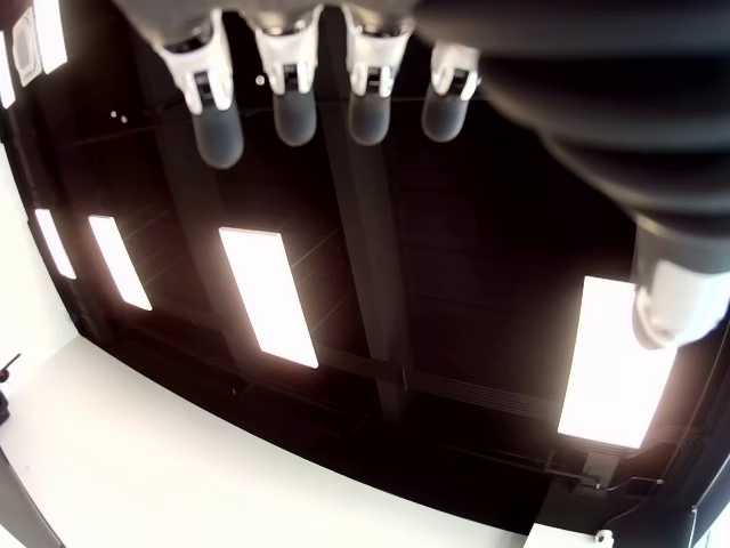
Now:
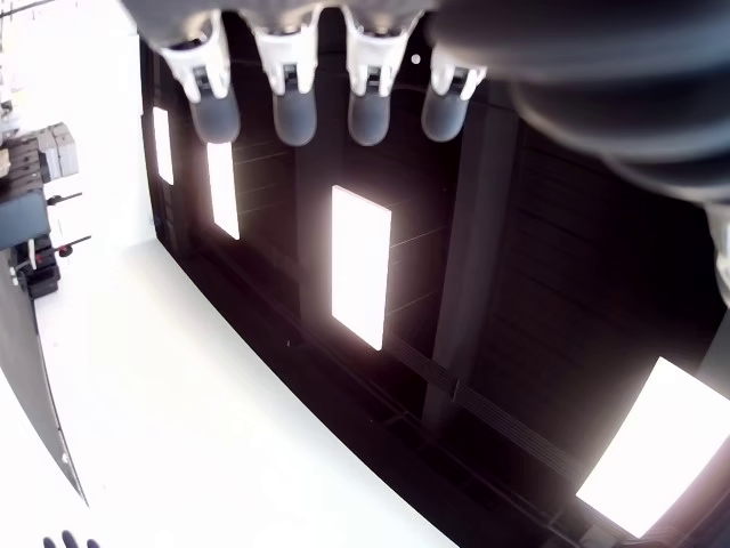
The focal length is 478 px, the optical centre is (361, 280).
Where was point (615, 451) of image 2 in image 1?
[577, 378]
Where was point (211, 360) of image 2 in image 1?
[169, 432]
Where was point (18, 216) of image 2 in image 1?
out of view
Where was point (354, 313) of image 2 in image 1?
[281, 341]
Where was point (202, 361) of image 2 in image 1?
[161, 436]
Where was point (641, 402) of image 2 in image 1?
[583, 324]
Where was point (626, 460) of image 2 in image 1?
[591, 383]
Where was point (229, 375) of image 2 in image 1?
[191, 440]
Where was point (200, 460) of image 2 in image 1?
[196, 530]
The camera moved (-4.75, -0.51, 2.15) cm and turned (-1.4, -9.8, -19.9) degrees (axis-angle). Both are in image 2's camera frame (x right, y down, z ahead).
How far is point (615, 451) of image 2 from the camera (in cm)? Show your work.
Same point in image 1: (577, 378)
Lens distortion: too large to triangulate
Depth ≈ 180.5 cm
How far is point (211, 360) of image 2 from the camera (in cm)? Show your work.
Same point in image 1: (169, 432)
Lens distortion: too large to triangulate
Depth ≈ 448.1 cm
